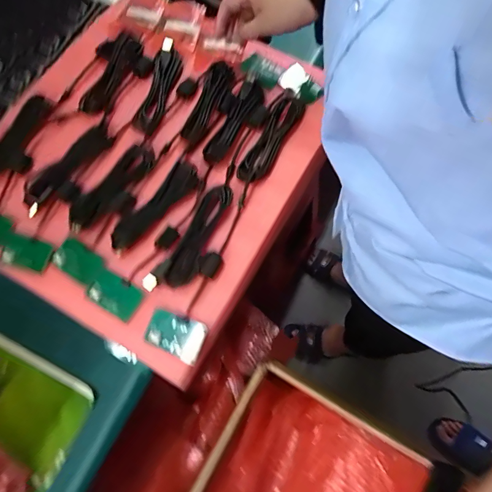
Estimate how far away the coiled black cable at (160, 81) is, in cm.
56.5
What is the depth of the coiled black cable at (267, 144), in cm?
52.5
